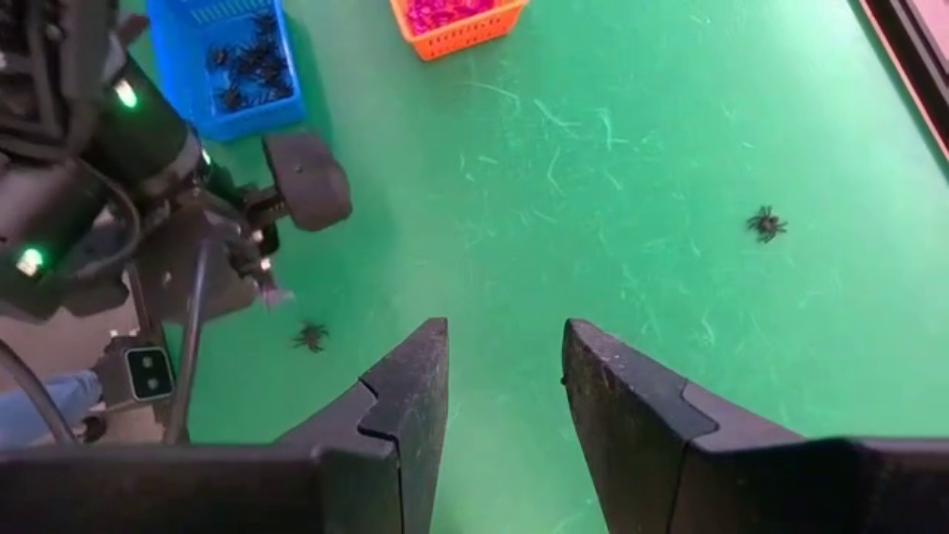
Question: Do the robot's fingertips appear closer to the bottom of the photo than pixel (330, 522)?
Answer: no

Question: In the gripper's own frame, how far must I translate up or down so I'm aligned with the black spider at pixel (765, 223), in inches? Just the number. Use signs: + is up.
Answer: -2.2

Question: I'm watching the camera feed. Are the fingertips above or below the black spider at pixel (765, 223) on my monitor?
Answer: below

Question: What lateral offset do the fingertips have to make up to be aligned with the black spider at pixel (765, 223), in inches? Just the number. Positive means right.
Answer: +9.8

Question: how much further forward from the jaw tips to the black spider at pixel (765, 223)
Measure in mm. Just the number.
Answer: 317

